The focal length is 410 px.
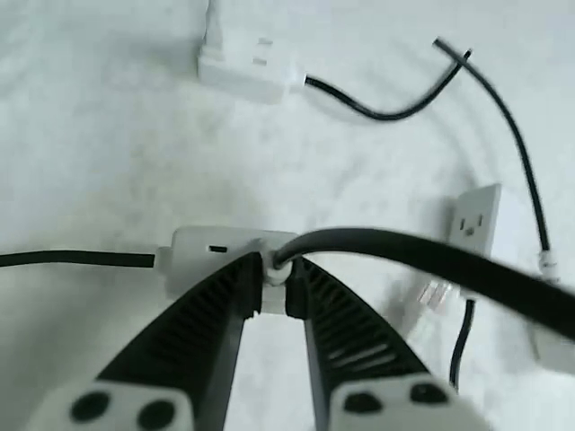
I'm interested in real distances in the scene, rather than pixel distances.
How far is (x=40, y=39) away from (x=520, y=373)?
1.017ft

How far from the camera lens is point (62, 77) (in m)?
0.22

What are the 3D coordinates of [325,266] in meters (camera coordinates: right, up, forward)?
(0.022, -0.029, 0.207)

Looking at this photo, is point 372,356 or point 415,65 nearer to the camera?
point 372,356

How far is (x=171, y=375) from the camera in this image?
3.24 inches

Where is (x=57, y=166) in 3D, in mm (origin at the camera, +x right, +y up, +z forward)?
(-112, 22, 204)

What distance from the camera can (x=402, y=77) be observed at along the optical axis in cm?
25.2

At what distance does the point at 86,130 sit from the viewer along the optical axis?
213 mm

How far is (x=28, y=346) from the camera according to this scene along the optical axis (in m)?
0.17

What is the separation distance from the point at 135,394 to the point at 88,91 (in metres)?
0.19

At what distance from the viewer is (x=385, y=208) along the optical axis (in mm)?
222

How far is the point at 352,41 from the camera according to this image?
0.841 ft

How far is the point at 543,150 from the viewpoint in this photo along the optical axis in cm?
25.1

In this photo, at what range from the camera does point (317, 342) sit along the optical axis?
0.09 metres

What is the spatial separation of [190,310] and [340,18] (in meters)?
0.22

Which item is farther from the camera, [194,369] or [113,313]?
[113,313]

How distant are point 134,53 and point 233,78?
0.212 ft

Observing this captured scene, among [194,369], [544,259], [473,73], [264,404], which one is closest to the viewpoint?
[194,369]

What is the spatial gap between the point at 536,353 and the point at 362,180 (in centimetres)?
12.7

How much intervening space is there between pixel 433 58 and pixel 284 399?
0.22m

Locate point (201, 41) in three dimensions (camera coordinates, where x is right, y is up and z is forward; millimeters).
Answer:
(-48, 99, 242)

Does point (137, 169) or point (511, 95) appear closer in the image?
point (137, 169)

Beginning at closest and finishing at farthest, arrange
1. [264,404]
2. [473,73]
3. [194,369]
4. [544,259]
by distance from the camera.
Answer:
1. [194,369]
2. [264,404]
3. [544,259]
4. [473,73]
